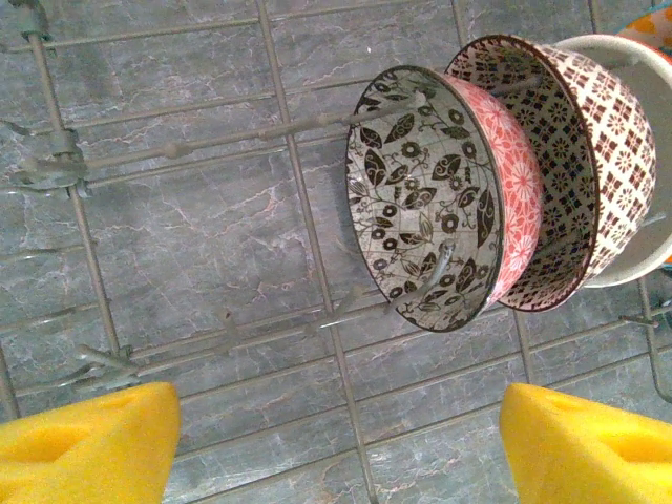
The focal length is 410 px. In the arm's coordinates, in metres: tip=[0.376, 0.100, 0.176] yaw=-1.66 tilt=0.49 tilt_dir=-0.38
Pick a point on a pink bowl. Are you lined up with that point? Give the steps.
Pink bowl: pixel (519, 172)
Going straight down, the gripper lands at: (301, 311)
Error right in the picture ≈ 0.068 m
Error up in the picture ≈ 0.062 m
Picture right, in the arm's axes = (cos(yaw), sin(yaw)) = (cos(-1.66), sin(-1.66)) = (-0.089, -0.996)
Picture up, in the arm's axes = (-sin(yaw), cos(yaw)) = (0.996, -0.089)
Move = error right × picture right + error up × picture up = 0.068 × (-0.089, -0.996) + 0.062 × (0.996, -0.089) = (0.056, -0.073) m
Target = tip + move = (0.376, 0.100) + (0.056, -0.073) = (0.432, 0.027) m
Distance to move = √(0.056² + (-0.073)²) = 0.092 m
Lined up (within 0.02 m)? 0.092 ≥ 0.02, so no
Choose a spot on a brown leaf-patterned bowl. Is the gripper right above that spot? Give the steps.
Brown leaf-patterned bowl: pixel (586, 126)
Going straight down, the gripper lands at: (301, 311)
Error right in the picture ≈ 0.079 m
Error up in the picture ≈ 0.073 m
Picture right, in the arm's axes = (cos(yaw), sin(yaw)) = (cos(-1.66), sin(-1.66)) = (-0.089, -0.996)
Picture up, in the arm's axes = (-sin(yaw), cos(yaw)) = (0.996, -0.089)
Move = error right × picture right + error up × picture up = 0.079 × (-0.089, -0.996) + 0.073 × (0.996, -0.089) = (0.066, -0.085) m
Target = tip + move = (0.376, 0.100) + (0.066, -0.085) = (0.442, 0.015) m
Distance to move = √(0.066² + (-0.085)²) = 0.108 m
Lined up (within 0.02 m)? 0.108 ≥ 0.02, so no
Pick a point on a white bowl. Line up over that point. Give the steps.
White bowl: pixel (647, 78)
Going straight down, the gripper lands at: (301, 311)
Error right in the picture ≈ 0.128 m
Error up in the picture ≈ 0.103 m
Picture right, in the arm's axes = (cos(yaw), sin(yaw)) = (cos(-1.66), sin(-1.66)) = (-0.089, -0.996)
Picture up, in the arm's axes = (-sin(yaw), cos(yaw)) = (0.996, -0.089)
Move = error right × picture right + error up × picture up = 0.128 × (-0.089, -0.996) + 0.103 × (0.996, -0.089) = (0.091, -0.137) m
Target = tip + move = (0.376, 0.100) + (0.091, -0.137) = (0.467, -0.037) m
Distance to move = √(0.091² + (-0.137)²) = 0.164 m
Lined up before moving (within 0.02 m)? 0.164 ≥ 0.02, so no
